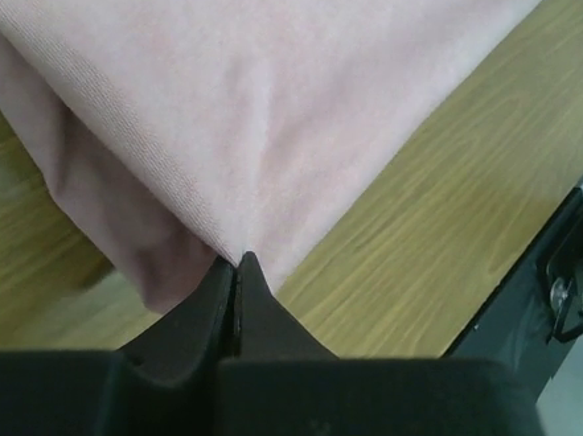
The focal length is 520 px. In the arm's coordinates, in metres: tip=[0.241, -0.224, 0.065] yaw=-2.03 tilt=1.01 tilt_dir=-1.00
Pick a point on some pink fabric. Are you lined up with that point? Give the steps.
Pink fabric: pixel (209, 53)
Spot straight below the gripper: (182, 250)
Offset right in the image: about 0.018 m
Offset up in the image: about 0.069 m
Image right, in the arm's axes = (cos(yaw), sin(yaw)) = (cos(-2.03), sin(-2.03)) = (-0.443, -0.896)
Image up, in the arm's axes = (-sin(yaw), cos(yaw)) = (0.896, -0.443)
Move = offset right * image right + offset up * image up = 0.018 * (-0.443, -0.896) + 0.069 * (0.896, -0.443) = (0.054, -0.047) m
Target = tip + move = (0.241, -0.224) + (0.054, -0.047) = (0.295, -0.271) m
Length of the move = sqrt(0.054^2 + (-0.047)^2) = 0.072 m
Lined up (within 0.02 m)? 0.072 >= 0.02, so no
